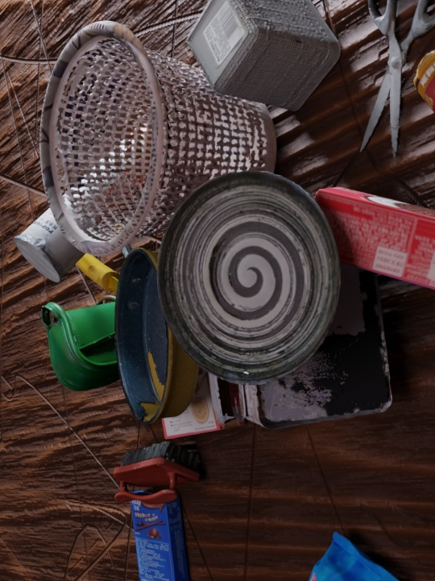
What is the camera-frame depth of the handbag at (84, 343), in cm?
98.2
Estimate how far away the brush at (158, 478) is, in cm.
95.7
